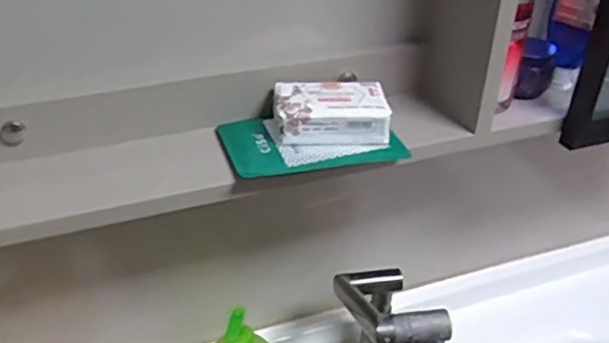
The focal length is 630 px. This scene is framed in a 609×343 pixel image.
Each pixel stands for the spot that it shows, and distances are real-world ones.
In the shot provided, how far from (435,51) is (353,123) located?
0.140 m

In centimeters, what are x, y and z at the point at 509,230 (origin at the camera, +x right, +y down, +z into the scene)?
(30.1, 8.6, 92.1)

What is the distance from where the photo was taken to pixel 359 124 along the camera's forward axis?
544 mm

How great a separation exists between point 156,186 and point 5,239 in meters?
0.123

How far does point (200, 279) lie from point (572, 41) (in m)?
0.544

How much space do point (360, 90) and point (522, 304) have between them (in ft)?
1.493

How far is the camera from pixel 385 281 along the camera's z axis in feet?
2.312

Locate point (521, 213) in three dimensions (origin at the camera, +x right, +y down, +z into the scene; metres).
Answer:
(0.320, 0.061, 0.925)

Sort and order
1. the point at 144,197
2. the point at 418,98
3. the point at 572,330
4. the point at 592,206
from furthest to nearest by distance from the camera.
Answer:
the point at 592,206, the point at 572,330, the point at 418,98, the point at 144,197

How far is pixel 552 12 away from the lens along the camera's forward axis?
25.91 inches

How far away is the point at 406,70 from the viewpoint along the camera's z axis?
64.3 cm

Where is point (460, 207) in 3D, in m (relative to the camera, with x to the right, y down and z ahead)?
(0.230, 0.053, 0.919)

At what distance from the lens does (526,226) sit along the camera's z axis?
924mm

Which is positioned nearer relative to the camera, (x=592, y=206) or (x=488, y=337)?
(x=488, y=337)

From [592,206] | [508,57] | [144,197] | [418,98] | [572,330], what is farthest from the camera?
[592,206]

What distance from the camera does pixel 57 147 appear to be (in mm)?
556

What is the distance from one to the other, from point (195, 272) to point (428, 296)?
0.323 m

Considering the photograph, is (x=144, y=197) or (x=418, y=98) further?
(x=418, y=98)

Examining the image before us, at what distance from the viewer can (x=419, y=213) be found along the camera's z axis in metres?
0.921

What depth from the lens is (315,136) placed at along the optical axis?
546 mm

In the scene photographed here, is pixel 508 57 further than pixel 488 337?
No

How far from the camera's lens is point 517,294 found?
0.860 meters

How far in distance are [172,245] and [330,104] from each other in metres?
0.397
